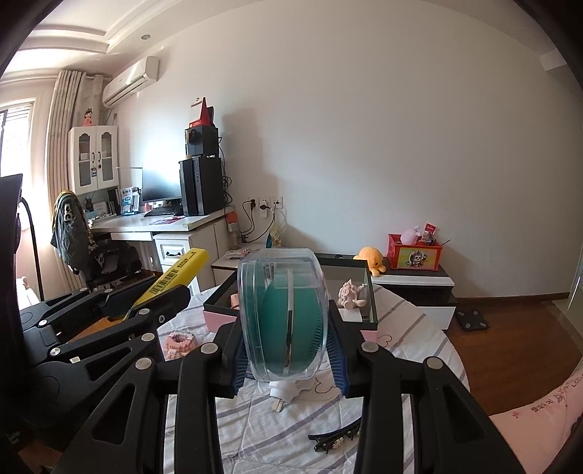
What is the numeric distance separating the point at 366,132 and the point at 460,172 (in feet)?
2.398

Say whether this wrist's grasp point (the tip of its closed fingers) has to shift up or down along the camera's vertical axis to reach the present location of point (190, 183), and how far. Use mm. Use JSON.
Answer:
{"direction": "up", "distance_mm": 451}

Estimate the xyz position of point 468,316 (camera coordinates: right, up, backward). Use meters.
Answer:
(1.389, -0.508, -1.245)

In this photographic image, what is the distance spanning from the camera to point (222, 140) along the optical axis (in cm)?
148.0

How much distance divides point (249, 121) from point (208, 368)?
1.652 metres

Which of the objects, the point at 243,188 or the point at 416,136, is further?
the point at 243,188

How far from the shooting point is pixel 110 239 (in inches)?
55.84

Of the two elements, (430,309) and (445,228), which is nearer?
(430,309)

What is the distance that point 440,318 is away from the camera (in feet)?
3.568

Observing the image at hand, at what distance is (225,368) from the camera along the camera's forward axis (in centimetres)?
7.0

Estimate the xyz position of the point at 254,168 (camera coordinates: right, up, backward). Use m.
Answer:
(-0.230, 0.567, -1.496)

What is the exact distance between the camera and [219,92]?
53.74 inches

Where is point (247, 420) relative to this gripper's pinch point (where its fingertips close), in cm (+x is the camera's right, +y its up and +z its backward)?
(-4.8, -16.4, -7.7)

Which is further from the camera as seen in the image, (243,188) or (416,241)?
(243,188)

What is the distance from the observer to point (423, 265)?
1.204 metres

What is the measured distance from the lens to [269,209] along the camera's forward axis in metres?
1.546

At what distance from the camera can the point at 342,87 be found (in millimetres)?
1179

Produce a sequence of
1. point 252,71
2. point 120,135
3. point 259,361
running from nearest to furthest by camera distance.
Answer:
1. point 259,361
2. point 252,71
3. point 120,135

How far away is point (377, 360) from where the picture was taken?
6.7 cm

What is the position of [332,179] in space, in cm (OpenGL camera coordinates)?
(29.2, 45.8, -139.7)

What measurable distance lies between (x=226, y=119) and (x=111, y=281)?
1.568m

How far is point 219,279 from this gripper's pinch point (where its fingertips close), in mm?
1335

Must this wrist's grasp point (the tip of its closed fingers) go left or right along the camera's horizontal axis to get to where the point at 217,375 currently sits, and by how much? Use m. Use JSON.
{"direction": "left", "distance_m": 0.025}

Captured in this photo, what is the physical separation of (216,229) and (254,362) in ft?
4.615

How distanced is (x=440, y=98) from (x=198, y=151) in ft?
5.578

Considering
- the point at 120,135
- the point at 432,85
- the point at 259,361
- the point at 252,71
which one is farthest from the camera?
the point at 120,135

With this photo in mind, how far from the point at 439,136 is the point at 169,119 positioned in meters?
2.135
